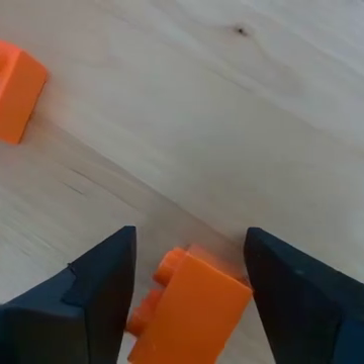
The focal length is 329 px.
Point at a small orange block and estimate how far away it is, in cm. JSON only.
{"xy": [190, 304], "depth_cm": 8.3}
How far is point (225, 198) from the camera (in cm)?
10.8
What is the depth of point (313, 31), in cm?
10.5
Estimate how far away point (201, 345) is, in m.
0.08
